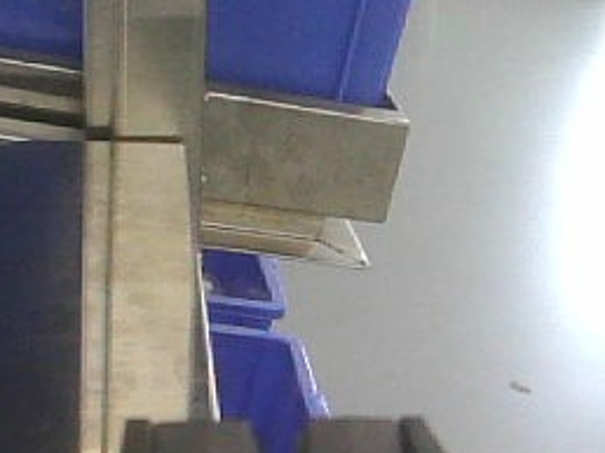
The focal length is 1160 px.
The 3D distance between point (470,374) and point (270,393) comes to 2 ft.
The scene depth at point (256,113) is 2 ft.
In this image, the depth of point (270,393) is roughly 4 ft.
Depth-wise, point (345,327) exceeds point (186,22) by 4 ft.
The distance separating point (500,320) and point (186,22) is roughly 4 ft.
In camera coordinates, point (500,320) has a depth of 6 ft.
